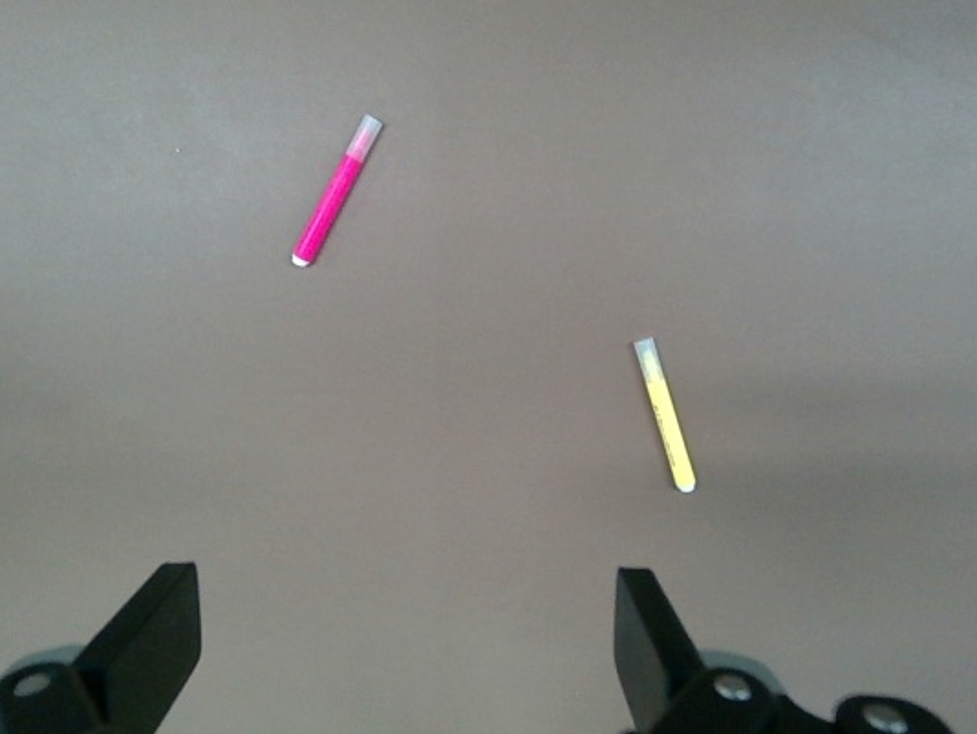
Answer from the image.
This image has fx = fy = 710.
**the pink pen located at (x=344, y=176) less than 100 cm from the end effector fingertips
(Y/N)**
Y.

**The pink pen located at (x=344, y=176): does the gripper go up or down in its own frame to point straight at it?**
Up.

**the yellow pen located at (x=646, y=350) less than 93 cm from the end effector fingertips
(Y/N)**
Y.

